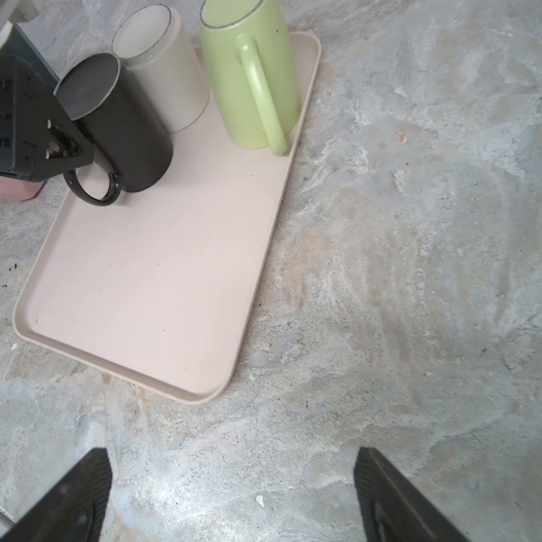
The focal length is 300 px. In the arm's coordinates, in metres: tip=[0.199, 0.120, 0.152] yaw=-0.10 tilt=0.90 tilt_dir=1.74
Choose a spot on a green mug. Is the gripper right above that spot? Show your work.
Green mug: at (248, 79)
Spot straight below the gripper: (290, 442)
Gap right in the image ≈ 0.000 m
Gap up in the image ≈ 0.253 m
Image right, in the arm's axes = (cos(yaw), sin(yaw)) = (cos(-0.10), sin(-0.10)) = (0.995, -0.100)
Image up, in the arm's axes = (-sin(yaw), cos(yaw)) = (0.100, 0.995)
Move = gap right * image right + gap up * image up = 0.000 * (0.995, -0.100) + 0.253 * (0.100, 0.995) = (0.025, 0.252) m
Goal = tip + move = (0.199, 0.120) + (0.025, 0.252) = (0.224, 0.372) m
Distance to move = sqrt(0.025^2 + 0.252^2) = 0.253 m
Lined up (within 0.02 m)? 0.253 >= 0.02, so no
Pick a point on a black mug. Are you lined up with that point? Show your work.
Black mug: at (122, 135)
Spot straight below the gripper: (290, 442)
Gap right in the image ≈ -0.128 m
Gap up in the image ≈ 0.252 m
Image right, in the arm's axes = (cos(yaw), sin(yaw)) = (cos(-0.10), sin(-0.10)) = (0.995, -0.100)
Image up, in the arm's axes = (-sin(yaw), cos(yaw)) = (0.100, 0.995)
Move = gap right * image right + gap up * image up = -0.128 * (0.995, -0.100) + 0.252 * (0.100, 0.995) = (-0.102, 0.264) m
Goal = tip + move = (0.199, 0.120) + (-0.102, 0.264) = (0.097, 0.384) m
Distance to move = sqrt((-0.102)^2 + 0.264^2) = 0.283 m
Lined up (within 0.02 m)? 0.283 >= 0.02, so no
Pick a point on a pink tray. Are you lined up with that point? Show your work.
Pink tray: at (150, 282)
Spot straight below the gripper: (290, 442)
Gap right in the image ≈ -0.129 m
Gap up in the image ≈ 0.139 m
Image right, in the arm's axes = (cos(yaw), sin(yaw)) = (cos(-0.10), sin(-0.10)) = (0.995, -0.100)
Image up, in the arm's axes = (-sin(yaw), cos(yaw)) = (0.100, 0.995)
Move = gap right * image right + gap up * image up = -0.129 * (0.995, -0.100) + 0.139 * (0.100, 0.995) = (-0.114, 0.151) m
Goal = tip + move = (0.199, 0.120) + (-0.114, 0.151) = (0.085, 0.271) m
Distance to move = sqrt((-0.114)^2 + 0.151^2) = 0.189 m
Lined up (within 0.02 m)? 0.189 >= 0.02, so no
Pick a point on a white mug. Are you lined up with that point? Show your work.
White mug: at (164, 71)
Spot straight below the gripper: (290, 442)
Gap right in the image ≈ -0.087 m
Gap up in the image ≈ 0.320 m
Image right, in the arm's axes = (cos(yaw), sin(yaw)) = (cos(-0.10), sin(-0.10)) = (0.995, -0.100)
Image up, in the arm's axes = (-sin(yaw), cos(yaw)) = (0.100, 0.995)
Move = gap right * image right + gap up * image up = -0.087 * (0.995, -0.100) + 0.320 * (0.100, 0.995) = (-0.055, 0.327) m
Goal = tip + move = (0.199, 0.120) + (-0.055, 0.327) = (0.144, 0.447) m
Distance to move = sqrt((-0.055)^2 + 0.327^2) = 0.332 m
Lined up (within 0.02 m)? 0.332 >= 0.02, so no
